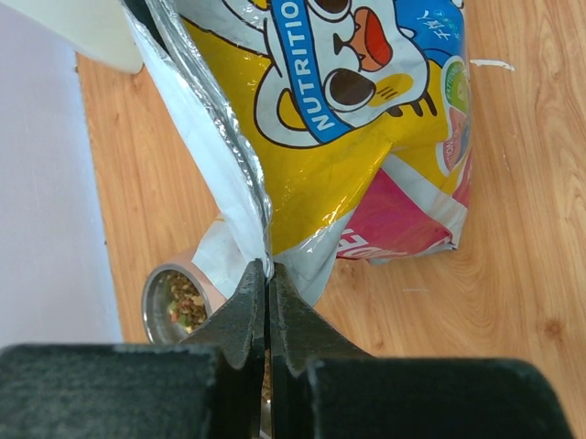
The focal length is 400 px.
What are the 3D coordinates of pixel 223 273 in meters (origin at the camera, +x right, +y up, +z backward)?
(-0.030, -0.024, -0.169)

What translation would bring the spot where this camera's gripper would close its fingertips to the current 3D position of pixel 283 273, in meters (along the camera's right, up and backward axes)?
(0.006, 0.001, 0.021)

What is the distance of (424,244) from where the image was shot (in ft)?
0.949

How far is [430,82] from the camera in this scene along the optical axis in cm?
19.2

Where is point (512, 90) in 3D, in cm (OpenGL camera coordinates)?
(16.8, 9.9, -31.2)

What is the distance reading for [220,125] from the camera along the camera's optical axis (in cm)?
12.6

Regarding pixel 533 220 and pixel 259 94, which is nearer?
pixel 259 94

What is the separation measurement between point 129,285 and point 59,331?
122 millimetres

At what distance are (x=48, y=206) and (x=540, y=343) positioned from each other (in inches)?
26.07

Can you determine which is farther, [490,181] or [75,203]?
[75,203]

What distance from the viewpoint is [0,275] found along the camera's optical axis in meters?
0.535

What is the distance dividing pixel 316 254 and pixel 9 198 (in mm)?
596

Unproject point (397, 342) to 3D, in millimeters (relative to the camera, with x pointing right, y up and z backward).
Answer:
(97, -115, -373)

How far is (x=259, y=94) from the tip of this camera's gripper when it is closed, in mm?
78

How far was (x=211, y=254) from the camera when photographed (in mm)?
175

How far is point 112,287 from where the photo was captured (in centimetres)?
64.8

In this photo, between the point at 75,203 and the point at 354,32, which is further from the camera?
the point at 75,203

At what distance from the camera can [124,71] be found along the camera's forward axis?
22.11 inches

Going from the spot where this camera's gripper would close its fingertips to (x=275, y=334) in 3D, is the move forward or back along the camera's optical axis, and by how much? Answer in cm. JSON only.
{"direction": "back", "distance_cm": 6.6}

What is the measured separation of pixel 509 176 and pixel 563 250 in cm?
6.6

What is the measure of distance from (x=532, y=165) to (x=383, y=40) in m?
0.182

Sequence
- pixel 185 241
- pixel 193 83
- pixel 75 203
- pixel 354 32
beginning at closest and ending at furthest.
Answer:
1. pixel 193 83
2. pixel 354 32
3. pixel 185 241
4. pixel 75 203

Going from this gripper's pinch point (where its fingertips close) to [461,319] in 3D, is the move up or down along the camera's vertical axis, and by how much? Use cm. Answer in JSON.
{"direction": "down", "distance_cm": 6.6}

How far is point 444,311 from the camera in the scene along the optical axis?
348 millimetres

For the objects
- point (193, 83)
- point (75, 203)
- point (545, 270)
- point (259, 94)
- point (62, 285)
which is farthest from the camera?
point (75, 203)

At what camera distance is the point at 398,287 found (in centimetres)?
36.9

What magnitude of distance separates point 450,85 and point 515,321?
213 millimetres
